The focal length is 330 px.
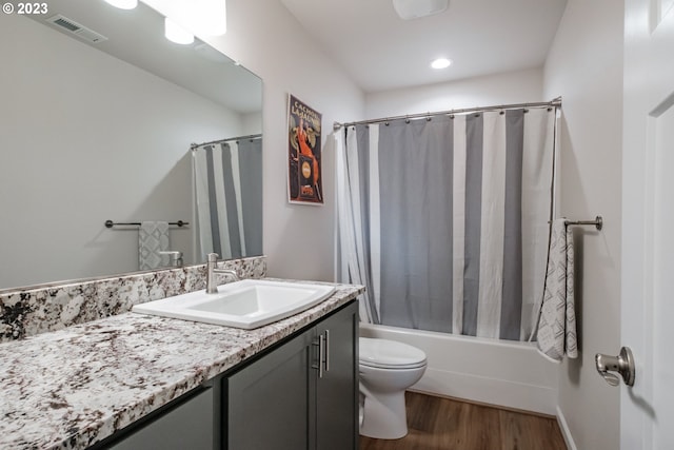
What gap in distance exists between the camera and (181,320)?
0.96 m

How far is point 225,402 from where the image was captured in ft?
2.35

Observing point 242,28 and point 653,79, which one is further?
point 242,28

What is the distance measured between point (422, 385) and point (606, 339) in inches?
53.7

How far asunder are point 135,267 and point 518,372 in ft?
7.41

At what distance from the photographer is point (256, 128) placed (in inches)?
67.0

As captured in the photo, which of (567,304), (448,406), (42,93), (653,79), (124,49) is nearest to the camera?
(653,79)

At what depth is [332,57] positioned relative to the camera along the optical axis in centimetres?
253

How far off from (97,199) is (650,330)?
1.35m

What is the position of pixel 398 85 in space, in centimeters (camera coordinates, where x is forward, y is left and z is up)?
(306, -56, 127)

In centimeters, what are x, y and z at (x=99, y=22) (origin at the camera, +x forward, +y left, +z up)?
(103, 73, 62)

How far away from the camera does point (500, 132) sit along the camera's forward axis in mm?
2234

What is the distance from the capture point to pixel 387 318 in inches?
100

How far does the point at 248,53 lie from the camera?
1643 mm

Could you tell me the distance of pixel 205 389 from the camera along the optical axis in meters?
0.67

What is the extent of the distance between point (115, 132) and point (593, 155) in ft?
6.01

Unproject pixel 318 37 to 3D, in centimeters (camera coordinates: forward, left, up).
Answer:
(227, 12, 127)

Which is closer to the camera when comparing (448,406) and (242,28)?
(242,28)

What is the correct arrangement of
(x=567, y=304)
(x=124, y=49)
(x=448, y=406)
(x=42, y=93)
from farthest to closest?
1. (x=448, y=406)
2. (x=567, y=304)
3. (x=124, y=49)
4. (x=42, y=93)

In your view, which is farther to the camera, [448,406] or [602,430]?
[448,406]

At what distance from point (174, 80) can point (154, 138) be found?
0.88ft

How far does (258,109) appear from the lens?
5.62 ft

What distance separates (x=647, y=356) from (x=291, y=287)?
112cm
